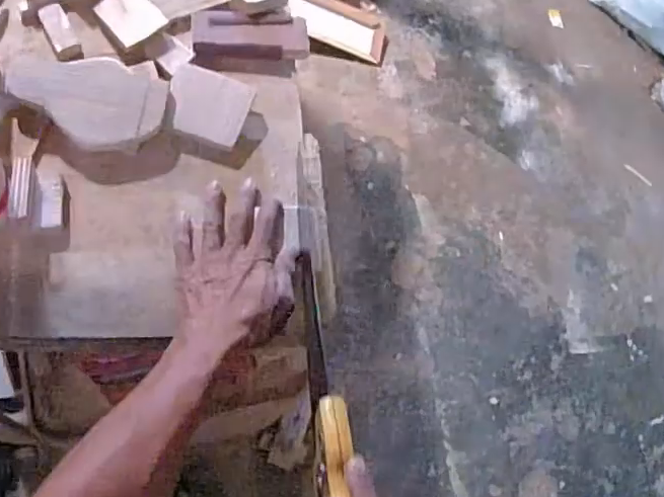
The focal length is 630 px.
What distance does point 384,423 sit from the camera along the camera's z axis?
1.463 metres

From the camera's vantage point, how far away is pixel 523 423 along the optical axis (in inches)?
60.61

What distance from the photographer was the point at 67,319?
0.509m

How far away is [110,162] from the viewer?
0.575 meters

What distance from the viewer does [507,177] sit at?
6.038 feet

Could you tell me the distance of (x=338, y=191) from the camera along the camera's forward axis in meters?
1.709

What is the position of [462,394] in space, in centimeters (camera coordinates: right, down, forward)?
(33.3, 37.4, 154.3)

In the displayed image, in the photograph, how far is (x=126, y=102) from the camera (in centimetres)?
56.4

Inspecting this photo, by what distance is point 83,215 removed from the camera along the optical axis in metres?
0.563

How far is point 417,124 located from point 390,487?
3.385ft

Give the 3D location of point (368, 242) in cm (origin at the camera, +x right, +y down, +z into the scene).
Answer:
(9.7, -1.5, 166.3)

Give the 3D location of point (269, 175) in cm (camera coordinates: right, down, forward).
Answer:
(-6.1, -7.2, 60.7)

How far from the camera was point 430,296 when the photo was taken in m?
1.650

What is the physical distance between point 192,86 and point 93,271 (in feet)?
0.676
